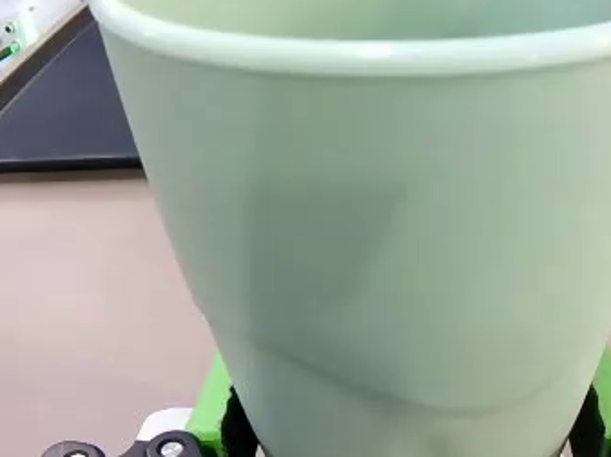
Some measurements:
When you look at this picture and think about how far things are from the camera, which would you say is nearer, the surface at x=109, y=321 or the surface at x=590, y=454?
the surface at x=590, y=454
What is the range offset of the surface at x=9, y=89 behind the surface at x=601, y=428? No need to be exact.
about 386 millimeters
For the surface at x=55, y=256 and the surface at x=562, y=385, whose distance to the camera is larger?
the surface at x=55, y=256
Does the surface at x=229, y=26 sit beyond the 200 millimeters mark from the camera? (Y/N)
N
